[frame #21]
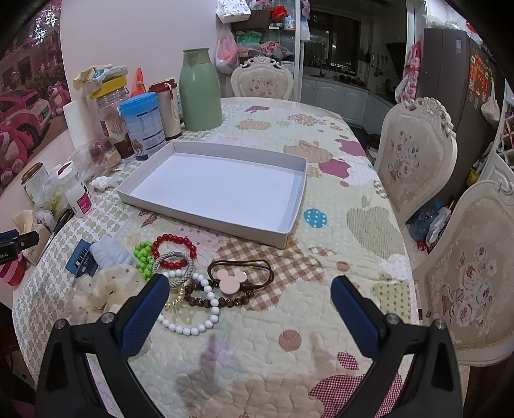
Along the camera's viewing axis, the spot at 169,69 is 72.0 cm out.
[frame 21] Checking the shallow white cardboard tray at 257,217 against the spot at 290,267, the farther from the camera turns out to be the shallow white cardboard tray at 257,217.
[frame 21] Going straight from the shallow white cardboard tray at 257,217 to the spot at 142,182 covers 27.6 cm.
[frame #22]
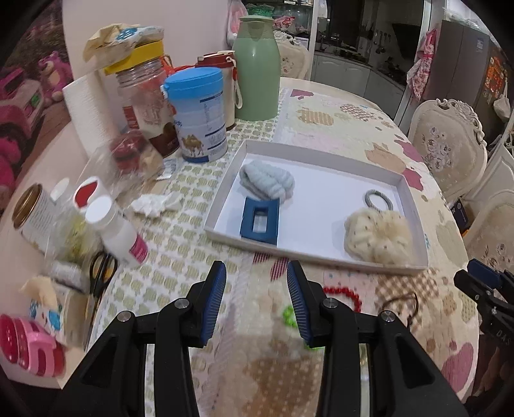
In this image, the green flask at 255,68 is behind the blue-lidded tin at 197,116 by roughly 7.4 cm.
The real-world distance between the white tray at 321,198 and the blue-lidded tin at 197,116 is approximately 24.8 cm.
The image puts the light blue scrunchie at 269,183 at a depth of 28.6 cm.
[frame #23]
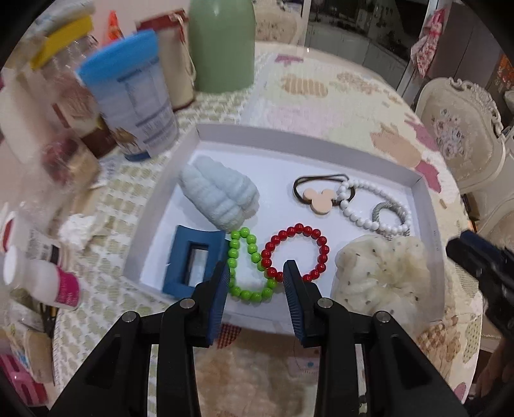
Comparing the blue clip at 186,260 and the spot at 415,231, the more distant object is the spot at 415,231.
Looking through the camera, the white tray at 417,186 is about 22.3 cm away.
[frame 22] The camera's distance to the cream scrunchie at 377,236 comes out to 24.2 cm.
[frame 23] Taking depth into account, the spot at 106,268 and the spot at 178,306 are 17.0 cm apart.
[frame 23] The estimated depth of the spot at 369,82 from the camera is 43.1 cm.
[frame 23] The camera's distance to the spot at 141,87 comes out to 16.1 cm.
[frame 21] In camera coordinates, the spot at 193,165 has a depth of 42.4 cm.
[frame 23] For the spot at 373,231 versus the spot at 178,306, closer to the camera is the spot at 178,306.
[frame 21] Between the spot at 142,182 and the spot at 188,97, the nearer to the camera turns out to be the spot at 142,182.
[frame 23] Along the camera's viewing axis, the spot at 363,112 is 33.0 cm out.
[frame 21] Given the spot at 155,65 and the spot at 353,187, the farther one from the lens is the spot at 155,65.
